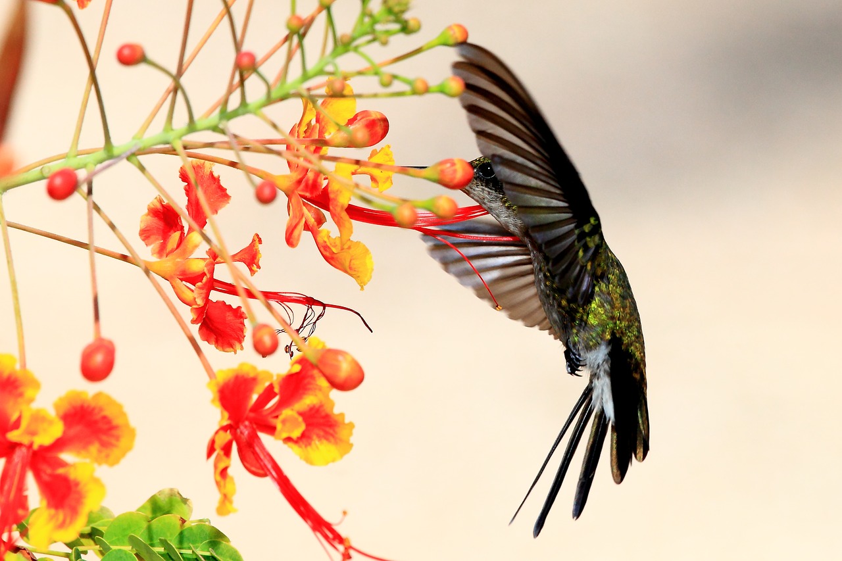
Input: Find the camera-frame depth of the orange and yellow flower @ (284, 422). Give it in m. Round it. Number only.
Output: 0.26
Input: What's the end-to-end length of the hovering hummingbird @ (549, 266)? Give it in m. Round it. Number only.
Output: 0.13
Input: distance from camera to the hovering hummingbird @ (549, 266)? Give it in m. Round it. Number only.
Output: 0.36
